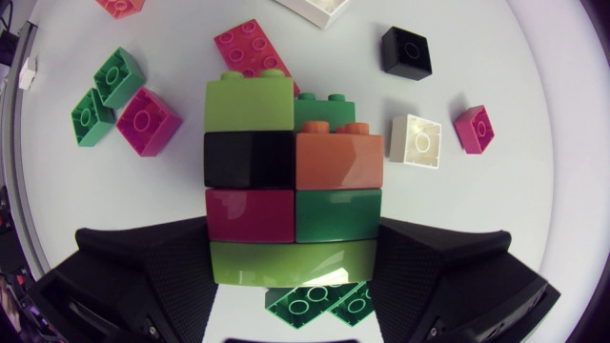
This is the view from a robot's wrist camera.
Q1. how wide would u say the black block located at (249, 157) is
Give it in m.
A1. 0.020

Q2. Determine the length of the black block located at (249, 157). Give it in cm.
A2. 3.3

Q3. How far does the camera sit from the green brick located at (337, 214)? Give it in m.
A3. 0.078

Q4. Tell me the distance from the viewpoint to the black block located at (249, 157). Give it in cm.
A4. 7.6

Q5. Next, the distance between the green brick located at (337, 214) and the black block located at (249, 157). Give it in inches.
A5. 1.5

